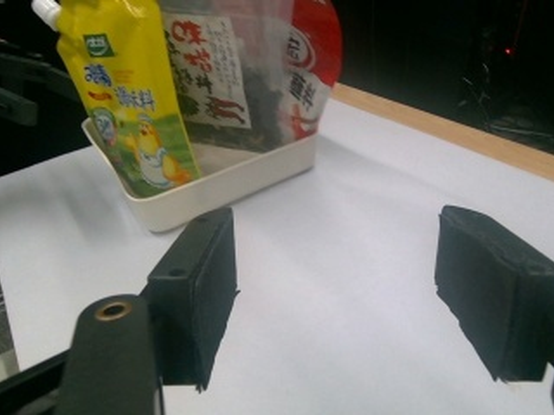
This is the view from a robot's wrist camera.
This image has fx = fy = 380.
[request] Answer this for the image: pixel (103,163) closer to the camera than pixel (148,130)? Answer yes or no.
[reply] no
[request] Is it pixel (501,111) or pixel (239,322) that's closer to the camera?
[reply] pixel (239,322)
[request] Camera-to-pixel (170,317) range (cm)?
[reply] 7.0 cm
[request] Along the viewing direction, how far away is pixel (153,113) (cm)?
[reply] 33.8 cm
